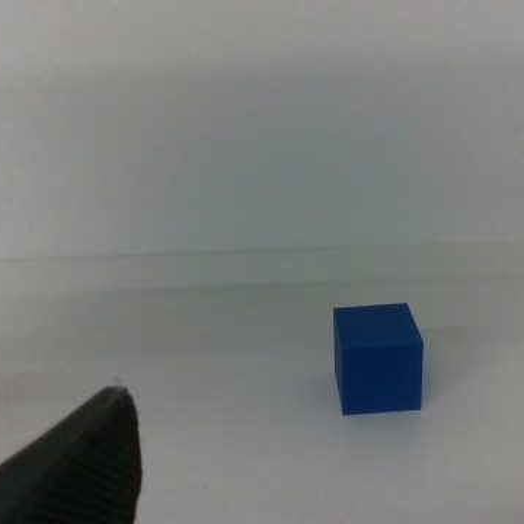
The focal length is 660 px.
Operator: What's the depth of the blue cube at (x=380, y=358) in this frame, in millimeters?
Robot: 395 millimeters or so.
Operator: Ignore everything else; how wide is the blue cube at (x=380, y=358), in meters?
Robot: Best guess: 0.054 meters.
